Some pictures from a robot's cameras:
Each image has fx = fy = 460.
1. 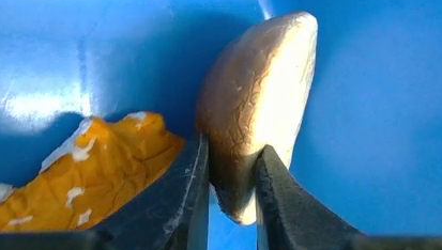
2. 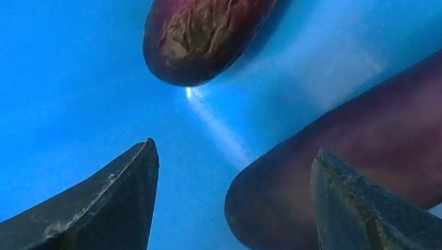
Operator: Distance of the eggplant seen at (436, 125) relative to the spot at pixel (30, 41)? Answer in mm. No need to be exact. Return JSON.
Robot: {"result_mm": 144}
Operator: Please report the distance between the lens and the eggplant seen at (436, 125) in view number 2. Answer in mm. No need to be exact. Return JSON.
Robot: {"result_mm": 139}
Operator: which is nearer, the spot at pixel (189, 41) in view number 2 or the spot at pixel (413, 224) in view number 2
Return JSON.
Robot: {"result": "spot at pixel (413, 224) in view number 2"}
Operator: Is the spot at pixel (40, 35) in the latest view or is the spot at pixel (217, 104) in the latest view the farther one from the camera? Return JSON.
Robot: {"result": "spot at pixel (217, 104) in the latest view"}
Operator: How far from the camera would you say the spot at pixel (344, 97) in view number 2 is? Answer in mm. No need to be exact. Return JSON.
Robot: {"result_mm": 197}
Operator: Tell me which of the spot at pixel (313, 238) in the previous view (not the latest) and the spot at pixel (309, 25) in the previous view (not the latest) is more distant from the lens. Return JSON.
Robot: {"result": "spot at pixel (309, 25) in the previous view (not the latest)"}
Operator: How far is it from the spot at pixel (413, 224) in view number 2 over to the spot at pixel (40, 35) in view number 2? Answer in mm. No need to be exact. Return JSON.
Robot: {"result_mm": 145}
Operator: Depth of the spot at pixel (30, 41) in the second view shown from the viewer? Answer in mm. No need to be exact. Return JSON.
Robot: {"result_mm": 172}
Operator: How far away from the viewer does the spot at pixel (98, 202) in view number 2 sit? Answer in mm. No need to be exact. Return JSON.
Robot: {"result_mm": 97}
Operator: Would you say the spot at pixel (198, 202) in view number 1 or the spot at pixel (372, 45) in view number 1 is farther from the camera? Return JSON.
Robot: {"result": "spot at pixel (372, 45) in view number 1"}
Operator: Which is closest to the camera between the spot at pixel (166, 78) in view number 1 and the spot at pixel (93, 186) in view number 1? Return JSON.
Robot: {"result": "spot at pixel (93, 186) in view number 1"}
